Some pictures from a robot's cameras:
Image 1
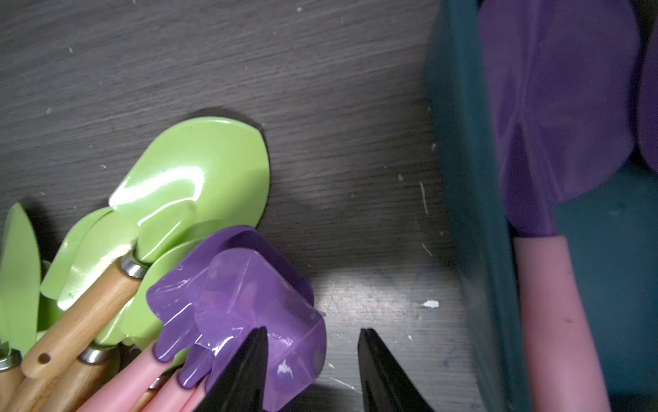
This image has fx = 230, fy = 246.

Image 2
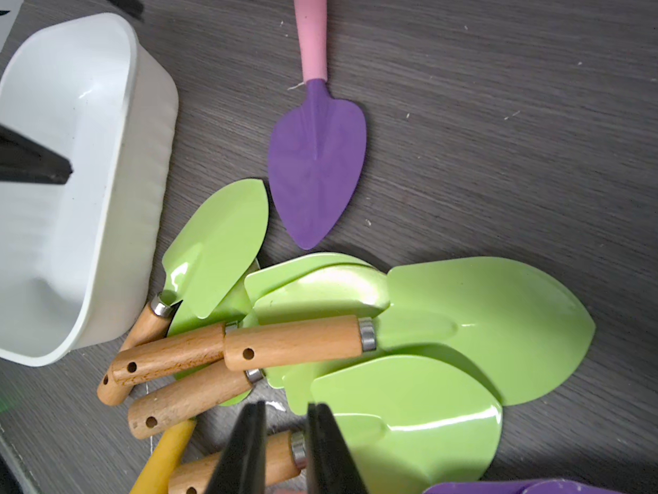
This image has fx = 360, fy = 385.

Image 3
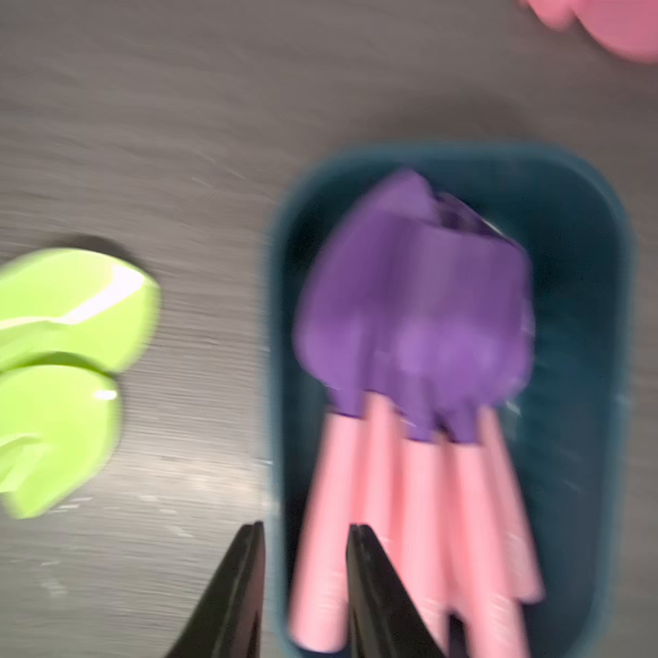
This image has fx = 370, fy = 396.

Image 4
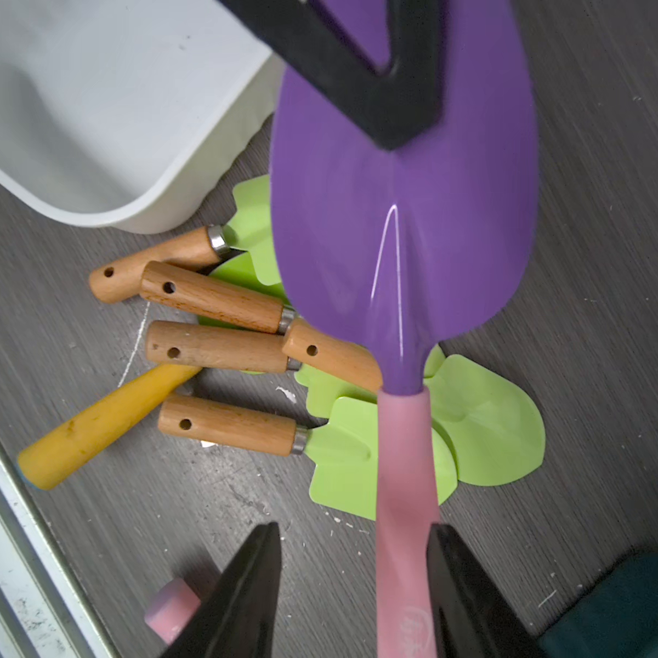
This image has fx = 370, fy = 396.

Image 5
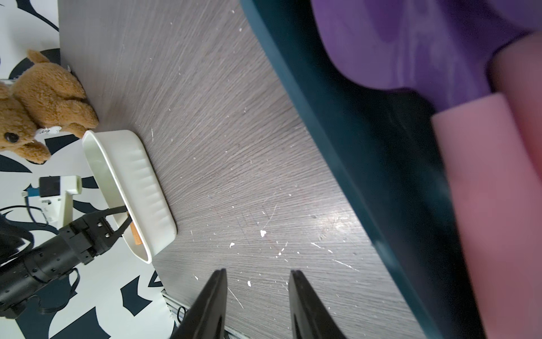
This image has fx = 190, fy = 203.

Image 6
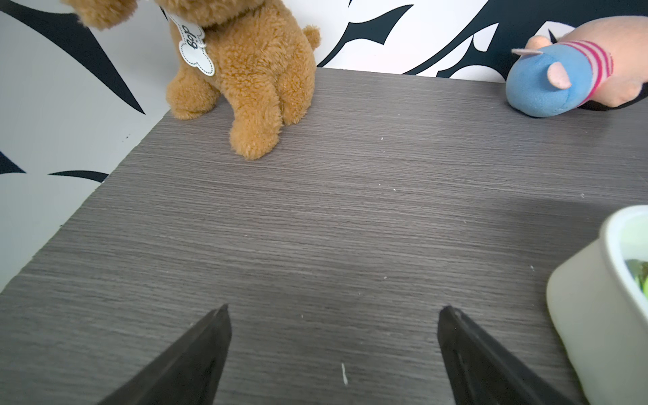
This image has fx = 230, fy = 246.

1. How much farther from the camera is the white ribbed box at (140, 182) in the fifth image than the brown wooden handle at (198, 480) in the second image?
253 millimetres
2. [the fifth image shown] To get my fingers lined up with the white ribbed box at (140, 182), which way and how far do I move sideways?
Left 208 millimetres
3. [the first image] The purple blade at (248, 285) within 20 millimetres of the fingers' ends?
No
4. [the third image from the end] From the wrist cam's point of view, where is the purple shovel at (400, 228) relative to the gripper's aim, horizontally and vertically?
Right 10 millimetres, up 67 millimetres
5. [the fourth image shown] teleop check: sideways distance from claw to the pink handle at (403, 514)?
Right 12 millimetres
